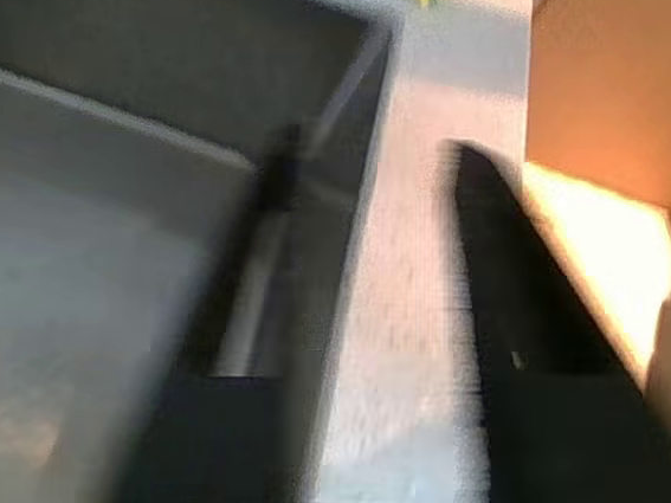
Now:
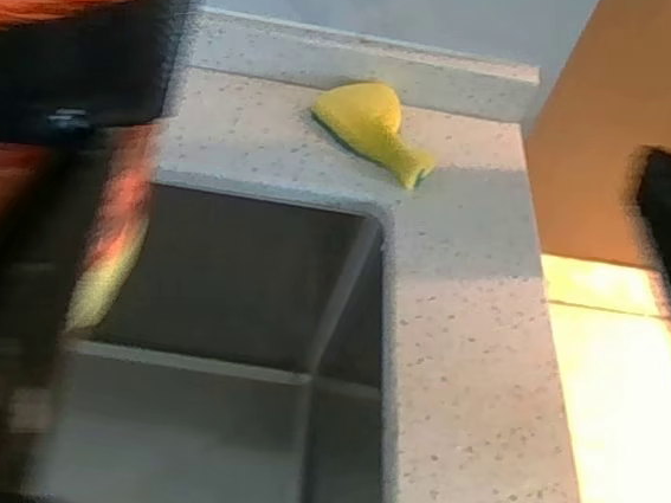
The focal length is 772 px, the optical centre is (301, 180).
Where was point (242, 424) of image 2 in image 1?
[230, 203]
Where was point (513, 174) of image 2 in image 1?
[518, 17]
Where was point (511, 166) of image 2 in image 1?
[518, 9]
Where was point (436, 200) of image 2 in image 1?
[444, 20]
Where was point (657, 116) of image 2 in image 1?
[667, 51]
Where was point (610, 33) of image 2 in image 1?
out of view
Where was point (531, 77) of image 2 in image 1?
out of view
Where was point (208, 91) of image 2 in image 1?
out of view
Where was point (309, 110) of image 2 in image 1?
out of view
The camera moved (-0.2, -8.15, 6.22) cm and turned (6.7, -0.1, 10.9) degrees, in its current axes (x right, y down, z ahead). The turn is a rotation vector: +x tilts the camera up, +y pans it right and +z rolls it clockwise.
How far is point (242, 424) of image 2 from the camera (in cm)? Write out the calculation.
Match in image 1: (230, 203)
Lens distortion: small
With the camera's turn undone = (230, 203) rotated by (-6.7, 0.1, -10.9) degrees = (245, 307)
Shift in y = 307 - 424 = -117 px
Pixels from centre = 307 - 180 = 127 px
Depth = (focal length · move down - pixels from centre · move ahead) / shift = (772 · (-8.15) - 127 · 6.22) / (-117) = (-6291.8 - 789.94) / (-117) = -7081.74 / (-117) = 60.5 cm
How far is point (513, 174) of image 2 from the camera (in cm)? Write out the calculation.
Match in image 1: (518, 17)
Lens distortion: small
With the camera's turn undone = (518, 17) rotated by (-6.7, 0.1, -10.9) degrees = (489, 72)
Shift in y = 72 - 174 = -102 px
Pixels from centre = 72 - 180 = -108 px
Depth = (focal length · move down - pixels from centre · move ahead) / shift = (772 · (-8.15) - (-108) · 6.22) / (-102) = (-6291.8 - (-671.76)) / (-102) = -5620.04 / (-102) = 55.1 cm
